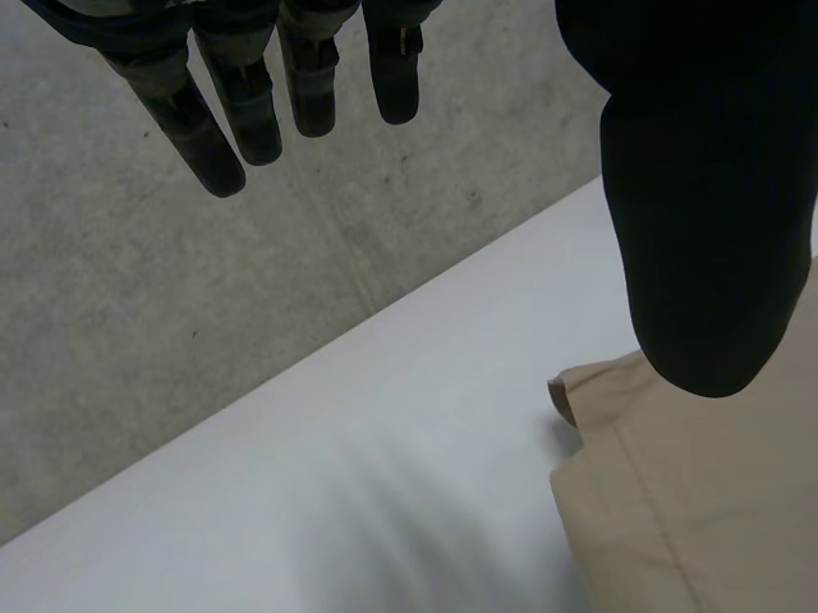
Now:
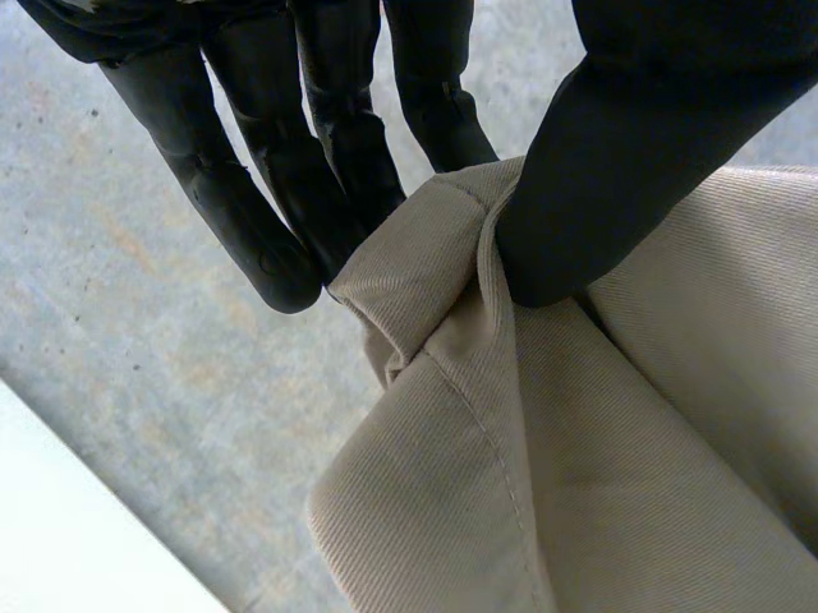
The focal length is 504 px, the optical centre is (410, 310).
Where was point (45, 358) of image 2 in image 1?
out of view
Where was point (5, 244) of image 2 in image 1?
out of view
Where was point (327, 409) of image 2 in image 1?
[23, 248]
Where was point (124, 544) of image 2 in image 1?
out of view
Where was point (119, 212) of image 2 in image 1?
out of view
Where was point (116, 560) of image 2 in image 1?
out of view
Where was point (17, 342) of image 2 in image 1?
out of view
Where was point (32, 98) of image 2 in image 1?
out of view
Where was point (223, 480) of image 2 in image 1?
out of view
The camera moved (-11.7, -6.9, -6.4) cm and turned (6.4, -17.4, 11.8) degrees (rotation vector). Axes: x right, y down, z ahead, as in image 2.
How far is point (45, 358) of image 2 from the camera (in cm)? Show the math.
In image 1: out of view, so can't triangulate
Depth ≈ 62.3 cm
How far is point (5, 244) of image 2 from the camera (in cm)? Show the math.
In image 1: out of view, so can't triangulate
Depth ≈ 62.2 cm
